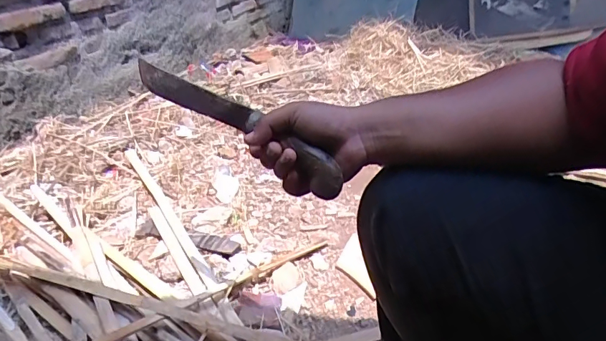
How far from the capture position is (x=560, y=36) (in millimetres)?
2419

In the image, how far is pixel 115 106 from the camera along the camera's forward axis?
172.9 centimetres

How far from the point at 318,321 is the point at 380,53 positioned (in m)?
1.810

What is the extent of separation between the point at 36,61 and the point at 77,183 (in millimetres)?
619

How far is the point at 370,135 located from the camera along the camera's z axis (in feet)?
1.480

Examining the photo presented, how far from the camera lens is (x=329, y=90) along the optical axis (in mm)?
2036

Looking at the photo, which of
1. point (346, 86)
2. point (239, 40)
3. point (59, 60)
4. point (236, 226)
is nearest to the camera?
point (236, 226)

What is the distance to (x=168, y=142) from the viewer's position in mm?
1413

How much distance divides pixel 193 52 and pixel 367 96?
0.936m

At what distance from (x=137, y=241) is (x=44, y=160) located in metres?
0.509

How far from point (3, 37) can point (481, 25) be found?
239.8 centimetres

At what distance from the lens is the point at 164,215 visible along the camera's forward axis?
107.5 centimetres

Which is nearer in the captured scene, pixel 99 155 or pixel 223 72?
pixel 99 155

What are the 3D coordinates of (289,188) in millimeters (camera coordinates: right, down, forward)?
(-15, 19, 478)

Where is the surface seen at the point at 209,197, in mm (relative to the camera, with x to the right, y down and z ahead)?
(-252, 72, 1182)

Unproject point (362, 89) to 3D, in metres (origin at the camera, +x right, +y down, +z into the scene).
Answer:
(0.284, -0.383, 2.085)

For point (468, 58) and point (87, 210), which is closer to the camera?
point (87, 210)

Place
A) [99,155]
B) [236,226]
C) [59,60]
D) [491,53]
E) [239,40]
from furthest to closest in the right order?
1. [239,40]
2. [491,53]
3. [59,60]
4. [99,155]
5. [236,226]

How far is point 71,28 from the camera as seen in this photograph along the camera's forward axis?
5.276 ft

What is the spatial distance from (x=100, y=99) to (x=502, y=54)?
6.615 ft

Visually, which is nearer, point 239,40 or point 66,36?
point 66,36

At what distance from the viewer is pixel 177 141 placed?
4.708 feet

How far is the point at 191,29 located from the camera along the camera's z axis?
7.699 feet
